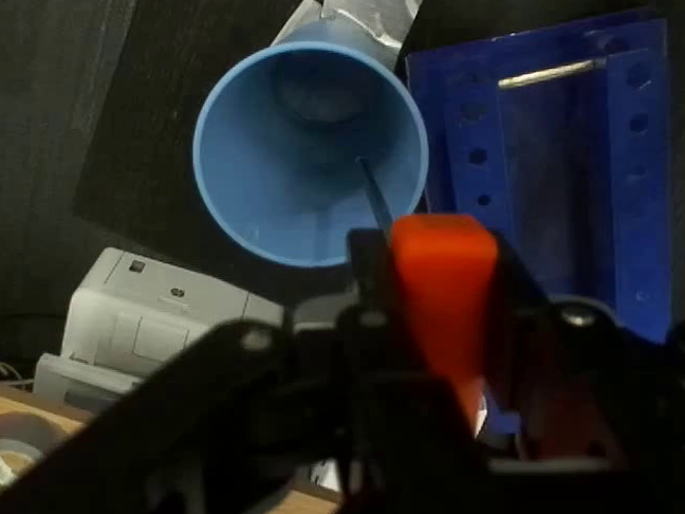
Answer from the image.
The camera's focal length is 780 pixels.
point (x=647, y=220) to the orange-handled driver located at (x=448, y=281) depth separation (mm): 258
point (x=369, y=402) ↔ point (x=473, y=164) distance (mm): 339
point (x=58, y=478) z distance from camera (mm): 87
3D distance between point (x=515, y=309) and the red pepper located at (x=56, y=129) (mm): can't see any red pepper
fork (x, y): fork not visible
